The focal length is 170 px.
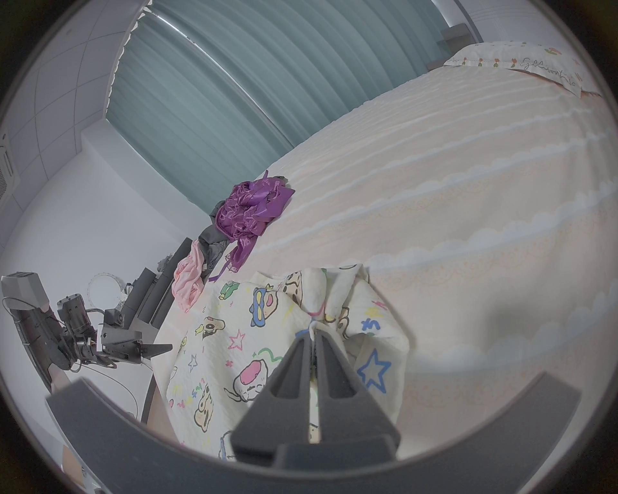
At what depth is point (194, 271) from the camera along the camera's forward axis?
440 mm

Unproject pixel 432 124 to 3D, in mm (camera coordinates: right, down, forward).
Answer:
(214, -213, 205)

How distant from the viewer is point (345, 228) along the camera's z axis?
0.193 metres

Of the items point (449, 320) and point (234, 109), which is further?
point (234, 109)

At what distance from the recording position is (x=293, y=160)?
0.770 metres

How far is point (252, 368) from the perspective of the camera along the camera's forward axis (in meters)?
0.105

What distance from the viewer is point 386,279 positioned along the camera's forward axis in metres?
0.124

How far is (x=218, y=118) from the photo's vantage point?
1.170 metres

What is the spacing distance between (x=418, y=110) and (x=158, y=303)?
2349mm

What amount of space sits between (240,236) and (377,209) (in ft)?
1.045

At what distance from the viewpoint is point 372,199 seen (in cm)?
19.2

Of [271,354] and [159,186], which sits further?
[159,186]

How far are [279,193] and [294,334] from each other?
0.350 m

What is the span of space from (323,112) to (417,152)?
1279 millimetres

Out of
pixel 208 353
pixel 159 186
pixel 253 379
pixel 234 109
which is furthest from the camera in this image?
pixel 159 186

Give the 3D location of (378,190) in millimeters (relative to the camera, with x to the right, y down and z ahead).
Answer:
(88, -71, 195)

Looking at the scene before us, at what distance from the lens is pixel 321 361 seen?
6.2cm

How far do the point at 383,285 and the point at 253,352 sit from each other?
0.116 metres

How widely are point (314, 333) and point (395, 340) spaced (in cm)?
4.5

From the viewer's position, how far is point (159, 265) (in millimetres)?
1683

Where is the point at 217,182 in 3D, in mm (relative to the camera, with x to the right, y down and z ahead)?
(-1065, -758, 1731)

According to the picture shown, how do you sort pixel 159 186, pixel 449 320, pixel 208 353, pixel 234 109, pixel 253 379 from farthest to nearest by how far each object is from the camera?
pixel 159 186 → pixel 234 109 → pixel 208 353 → pixel 253 379 → pixel 449 320

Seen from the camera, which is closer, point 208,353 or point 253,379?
point 253,379
